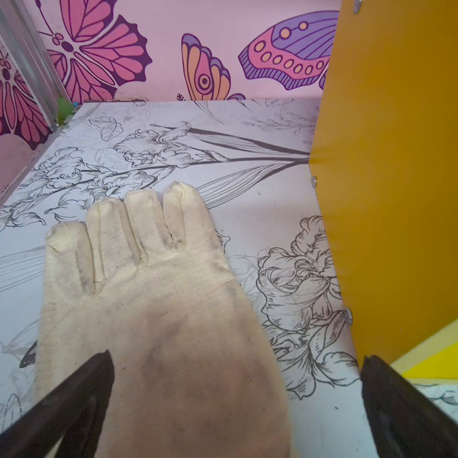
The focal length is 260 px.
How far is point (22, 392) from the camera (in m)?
0.156
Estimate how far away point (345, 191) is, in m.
0.177
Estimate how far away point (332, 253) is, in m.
0.207
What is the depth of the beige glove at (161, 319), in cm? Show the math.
Physical span ≈ 14.8 cm
Endpoints: (40, 320), (257, 319)
Span in pixels = sqrt((257 - 40)^2 + (320 - 319)^2) = 217 px
Depth = focal length * physical span / span in pixels = 260 * 14.8 / 217 = 17.7 cm
